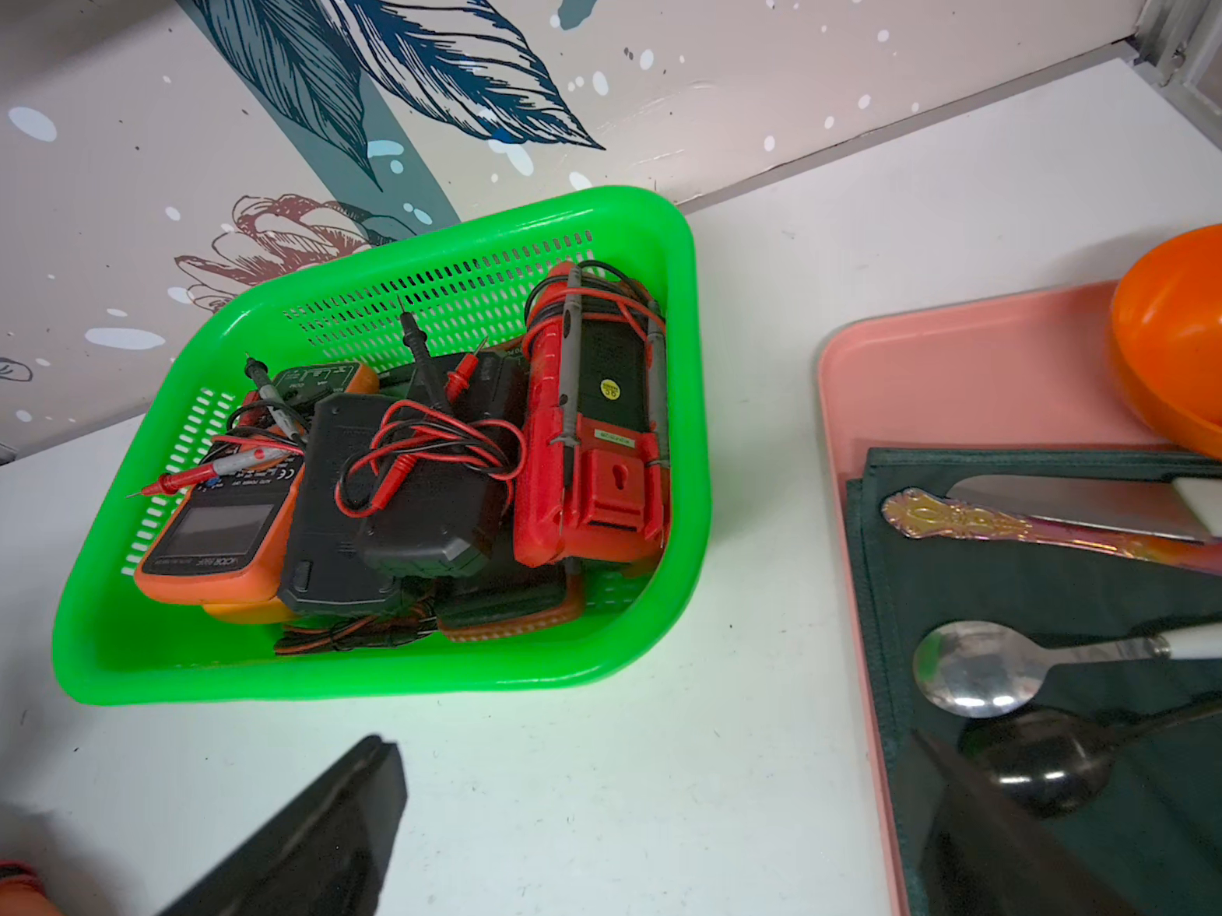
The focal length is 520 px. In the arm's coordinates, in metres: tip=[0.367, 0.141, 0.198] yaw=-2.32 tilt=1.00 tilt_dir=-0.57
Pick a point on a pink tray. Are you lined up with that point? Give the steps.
Pink tray: pixel (986, 374)
Going straight down, the gripper lands at: (750, 773)
Gap right in the image ~ 0.151 m
Gap up in the image ~ 0.190 m
Image right, in the arm's axes = (cos(yaw), sin(yaw)) = (cos(-2.32), sin(-2.32)) = (-0.681, -0.732)
Image up, in the arm's axes = (-sin(yaw), cos(yaw)) = (0.732, -0.681)
Move = gap right * image right + gap up * image up = 0.151 * (-0.681, -0.732) + 0.190 * (0.732, -0.681) = (0.036, -0.240) m
New position = tip + move = (0.367, 0.141) + (0.036, -0.240) = (0.403, -0.099) m
Length of the move = sqrt(0.036**2 + (-0.240)**2) = 0.243 m
Lined up (within 0.02 m)? 0.243 >= 0.02, so no
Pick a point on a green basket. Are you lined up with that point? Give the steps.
Green basket: pixel (140, 650)
Going straight down, the gripper lands at: (750, 773)
Gap right in the image ~ -0.333 m
Gap up in the image ~ 0.053 m
Image right, in the arm's axes = (cos(yaw), sin(yaw)) = (cos(-2.32), sin(-2.32)) = (-0.681, -0.732)
Image up, in the arm's axes = (-sin(yaw), cos(yaw)) = (0.732, -0.681)
Move = gap right * image right + gap up * image up = -0.333 * (-0.681, -0.732) + 0.053 * (0.732, -0.681) = (0.266, 0.208) m
New position = tip + move = (0.367, 0.141) + (0.266, 0.208) = (0.633, 0.349) m
Length of the move = sqrt(0.266**2 + 0.208**2) = 0.338 m
Lined up (within 0.02 m)? 0.338 >= 0.02, so no
